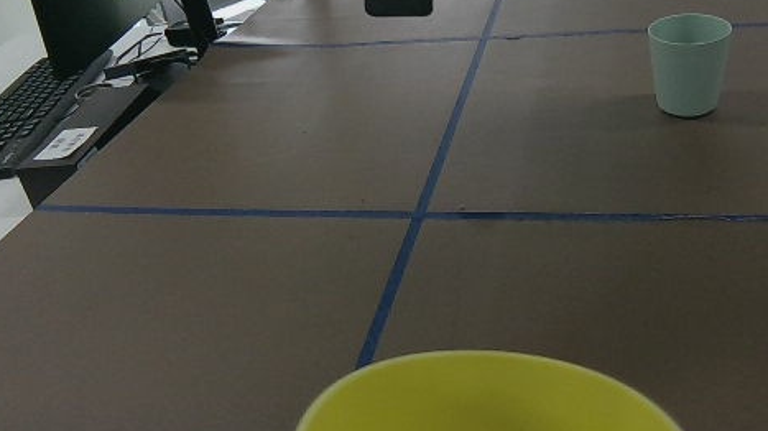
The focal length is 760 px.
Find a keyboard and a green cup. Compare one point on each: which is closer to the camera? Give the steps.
Keyboard: at (30, 107), depth ~ 113.4 cm
Green cup: at (688, 41), depth ~ 77.2 cm
Comparison: 77.2 < 113.4
Closer to the camera: green cup
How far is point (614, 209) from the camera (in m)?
0.642
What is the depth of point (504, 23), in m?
1.045
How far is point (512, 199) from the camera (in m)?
0.675
